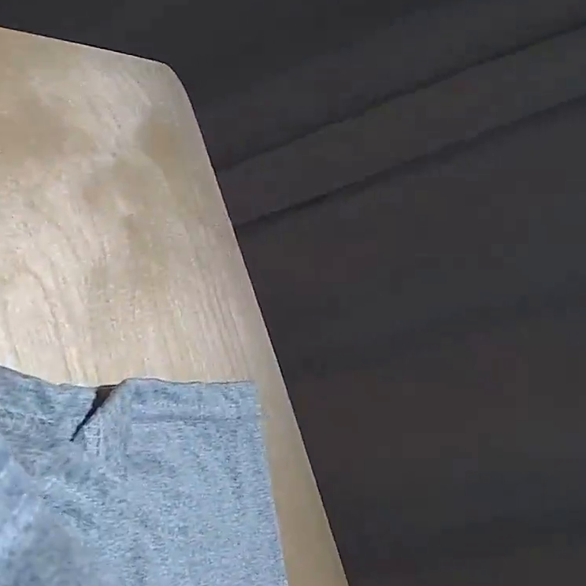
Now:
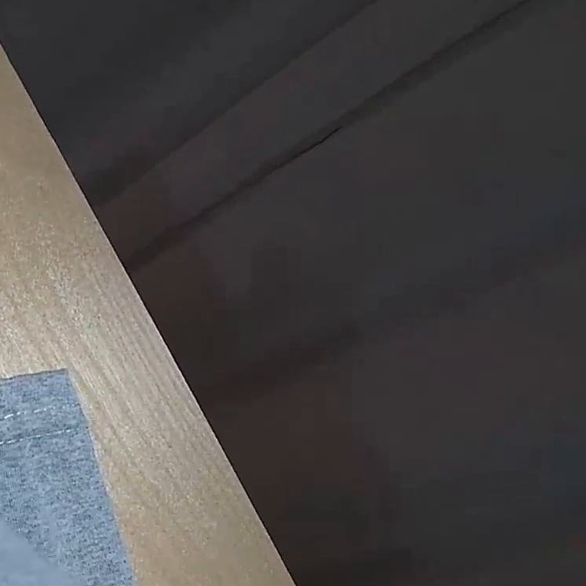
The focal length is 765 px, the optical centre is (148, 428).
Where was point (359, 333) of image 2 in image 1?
[310, 373]
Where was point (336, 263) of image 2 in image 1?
[302, 313]
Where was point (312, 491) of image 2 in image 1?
hidden
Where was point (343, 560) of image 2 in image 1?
hidden
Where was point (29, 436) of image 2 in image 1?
[237, 426]
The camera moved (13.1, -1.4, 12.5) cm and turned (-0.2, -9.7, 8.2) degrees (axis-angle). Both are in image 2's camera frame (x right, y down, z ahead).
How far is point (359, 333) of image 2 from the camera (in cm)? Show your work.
Same point in image 1: (310, 373)
Lens distortion: small
Without the rotation = (310, 373) rotated by (0.2, 9.7, -8.2) degrees = (441, 334)
Shift in x = 441 − 359 = 82 px
Pixels from centre = 441 − 148 = 293 px
Depth = (focal length × move right − pixels from centre × move ahead) / shift = (765 × 13.1 − 293 × 12.5) / 82 = (10021.5 − 3662.5) / 82 = 6359 / 82 = 77.5 cm
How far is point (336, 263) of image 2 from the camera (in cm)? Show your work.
Same point in image 1: (302, 313)
Lens distortion: small
Without the rotation = (302, 313) rotated by (0.2, 9.7, -8.2) degrees = (423, 273)
Shift in x = 423 − 336 = 87 px
Pixels from centre = 423 − 148 = 275 px
Depth = (focal length × move right − pixels from centre × move ahead) / shift = (765 × 13.1 − 275 × 12.5) / 87 = (10021.5 − 3437.5) / 87 = 6584 / 87 = 75.7 cm
